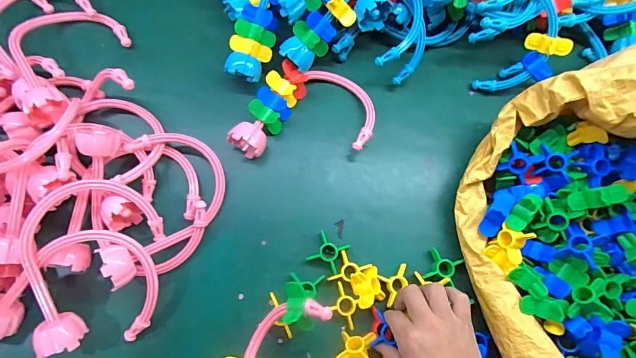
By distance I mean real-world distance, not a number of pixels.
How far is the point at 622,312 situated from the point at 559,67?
1.190ft

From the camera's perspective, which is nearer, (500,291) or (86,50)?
(500,291)

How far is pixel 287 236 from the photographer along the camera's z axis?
1.597 ft

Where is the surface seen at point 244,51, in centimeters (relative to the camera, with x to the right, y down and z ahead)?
(-9.5, -16.6, 48.9)

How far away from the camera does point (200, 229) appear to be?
0.464 m

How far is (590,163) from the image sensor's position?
0.450 m

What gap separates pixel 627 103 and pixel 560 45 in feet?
0.448

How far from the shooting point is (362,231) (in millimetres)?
491

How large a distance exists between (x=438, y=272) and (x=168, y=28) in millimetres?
492

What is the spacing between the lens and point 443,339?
364 millimetres

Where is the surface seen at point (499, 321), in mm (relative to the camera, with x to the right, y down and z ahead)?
(207, 162, 426)

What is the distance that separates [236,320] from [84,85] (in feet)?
1.207

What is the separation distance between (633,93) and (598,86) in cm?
3.3

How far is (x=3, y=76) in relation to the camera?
1.507 ft

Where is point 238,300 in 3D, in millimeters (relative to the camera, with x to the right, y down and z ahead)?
(-97, 148, 459)

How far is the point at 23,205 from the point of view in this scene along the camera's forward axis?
16.63 inches

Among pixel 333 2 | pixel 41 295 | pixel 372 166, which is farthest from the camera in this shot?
pixel 372 166

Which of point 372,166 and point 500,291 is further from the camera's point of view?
point 372,166

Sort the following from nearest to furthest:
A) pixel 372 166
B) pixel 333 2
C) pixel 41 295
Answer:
1. pixel 41 295
2. pixel 333 2
3. pixel 372 166

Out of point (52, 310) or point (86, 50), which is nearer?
point (52, 310)

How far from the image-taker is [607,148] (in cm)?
46.0

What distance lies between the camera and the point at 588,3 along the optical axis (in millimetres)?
497

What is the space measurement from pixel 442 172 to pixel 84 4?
0.542 meters
